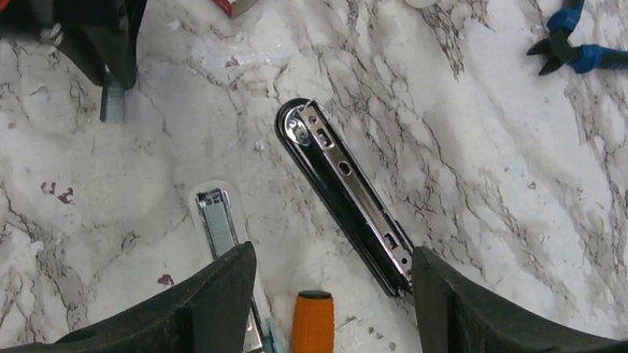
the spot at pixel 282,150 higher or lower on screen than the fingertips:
higher
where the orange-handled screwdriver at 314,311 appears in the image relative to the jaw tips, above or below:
below
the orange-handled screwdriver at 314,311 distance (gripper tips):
4.6 in
